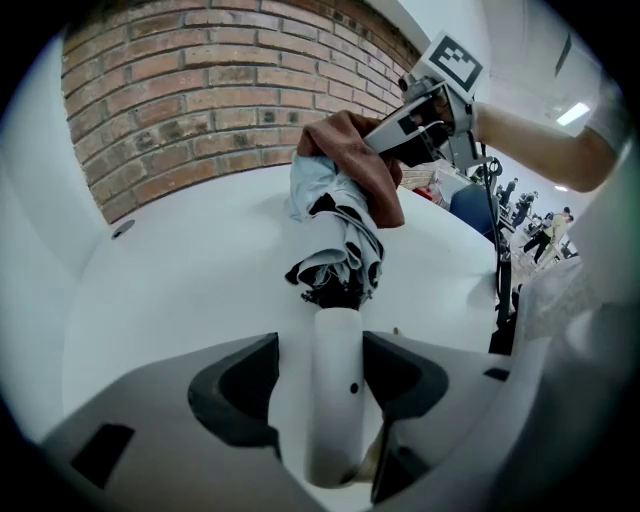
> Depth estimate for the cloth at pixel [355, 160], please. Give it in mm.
142 millimetres.
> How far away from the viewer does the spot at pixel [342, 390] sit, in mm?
69 millimetres.
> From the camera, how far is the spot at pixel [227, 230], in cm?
20.1 centimetres.
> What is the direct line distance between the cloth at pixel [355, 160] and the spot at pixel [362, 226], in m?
0.083 metres.
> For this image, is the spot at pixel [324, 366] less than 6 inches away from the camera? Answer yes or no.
Yes.
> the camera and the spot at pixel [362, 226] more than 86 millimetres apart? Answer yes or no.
Yes.
